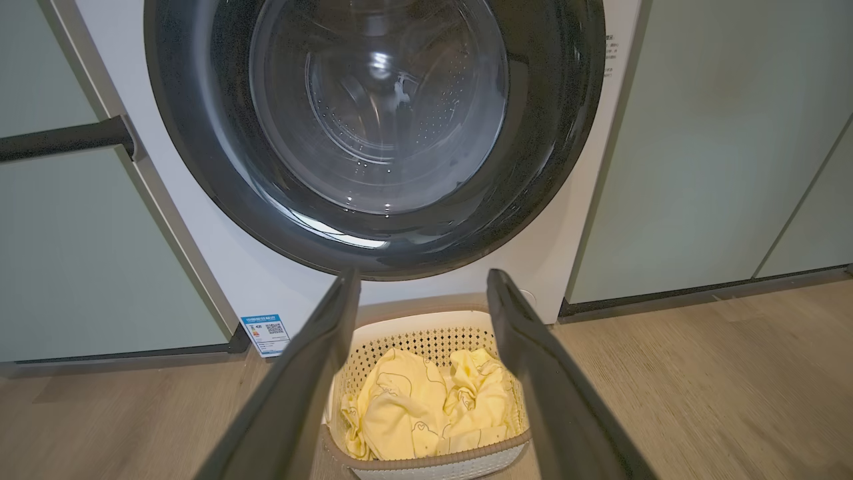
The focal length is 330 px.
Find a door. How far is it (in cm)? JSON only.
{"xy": [200, 167], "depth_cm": 36.6}
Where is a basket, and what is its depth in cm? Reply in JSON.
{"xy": [433, 460], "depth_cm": 36.6}
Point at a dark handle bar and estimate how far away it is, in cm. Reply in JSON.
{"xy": [67, 136], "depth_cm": 36.6}
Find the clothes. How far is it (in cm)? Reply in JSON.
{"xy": [426, 407], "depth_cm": 47.3}
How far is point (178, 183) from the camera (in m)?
0.414
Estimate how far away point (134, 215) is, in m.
0.434
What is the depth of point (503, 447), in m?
0.371
